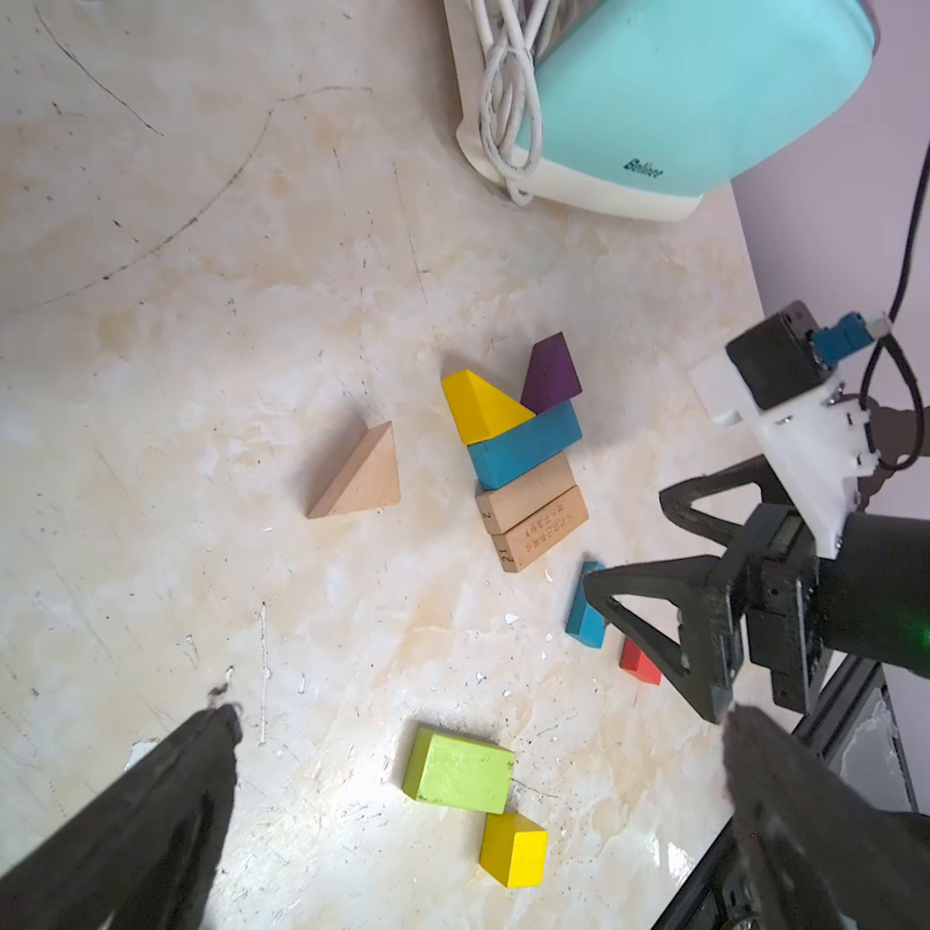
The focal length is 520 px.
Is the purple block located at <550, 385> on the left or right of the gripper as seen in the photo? right
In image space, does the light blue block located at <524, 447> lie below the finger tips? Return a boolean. False.
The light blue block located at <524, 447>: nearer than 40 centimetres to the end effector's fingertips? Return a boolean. True
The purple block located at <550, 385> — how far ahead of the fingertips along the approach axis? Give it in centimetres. Roughly 26.8 centimetres.
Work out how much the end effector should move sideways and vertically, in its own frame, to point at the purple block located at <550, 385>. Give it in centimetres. Right: 5.5 centimetres / down: 3.6 centimetres.
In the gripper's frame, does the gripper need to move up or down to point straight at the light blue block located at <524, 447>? Down.
